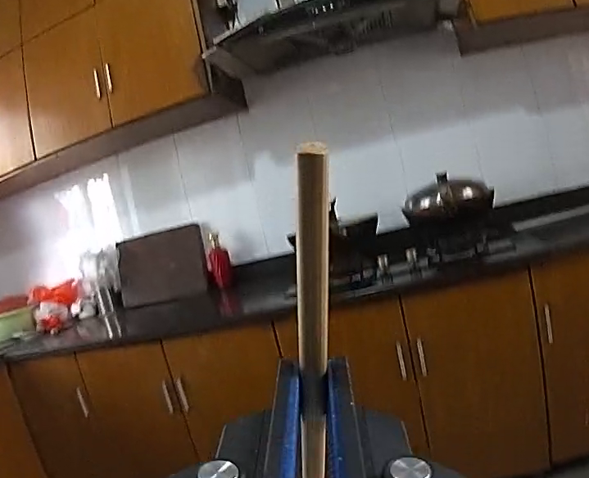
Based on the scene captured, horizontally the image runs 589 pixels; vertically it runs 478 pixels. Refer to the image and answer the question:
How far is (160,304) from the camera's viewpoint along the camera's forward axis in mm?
2070

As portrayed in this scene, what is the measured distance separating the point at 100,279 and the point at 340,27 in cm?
144.9

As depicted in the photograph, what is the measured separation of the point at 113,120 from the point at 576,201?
178.8 centimetres

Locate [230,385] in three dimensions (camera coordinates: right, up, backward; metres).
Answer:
(-0.201, -0.457, -1.525)

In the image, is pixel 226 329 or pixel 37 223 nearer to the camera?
pixel 226 329

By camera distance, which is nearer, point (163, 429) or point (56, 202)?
point (163, 429)

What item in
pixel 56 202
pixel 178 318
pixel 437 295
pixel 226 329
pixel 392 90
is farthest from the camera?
pixel 56 202

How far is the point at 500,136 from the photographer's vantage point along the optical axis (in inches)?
71.31

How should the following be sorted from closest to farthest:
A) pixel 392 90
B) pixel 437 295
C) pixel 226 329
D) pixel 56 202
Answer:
pixel 437 295, pixel 226 329, pixel 392 90, pixel 56 202

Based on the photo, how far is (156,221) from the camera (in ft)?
7.11

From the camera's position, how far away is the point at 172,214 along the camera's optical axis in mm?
2145

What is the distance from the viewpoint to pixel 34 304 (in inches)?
85.81

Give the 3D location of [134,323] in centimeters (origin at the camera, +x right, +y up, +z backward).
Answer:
(-59.1, -31.1, -178.8)

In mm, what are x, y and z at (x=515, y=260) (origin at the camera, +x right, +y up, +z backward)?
(611, -59, -1308)

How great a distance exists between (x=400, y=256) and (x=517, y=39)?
96.0 cm

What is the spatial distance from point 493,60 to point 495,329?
108.2 cm

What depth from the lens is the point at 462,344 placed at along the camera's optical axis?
1363 millimetres

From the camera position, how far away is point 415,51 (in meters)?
1.86

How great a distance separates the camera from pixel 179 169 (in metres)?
2.12

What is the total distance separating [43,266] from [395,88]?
187.6cm

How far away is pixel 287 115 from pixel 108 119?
70.8 cm

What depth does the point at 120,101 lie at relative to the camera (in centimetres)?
174.7

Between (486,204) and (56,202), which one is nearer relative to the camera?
(486,204)
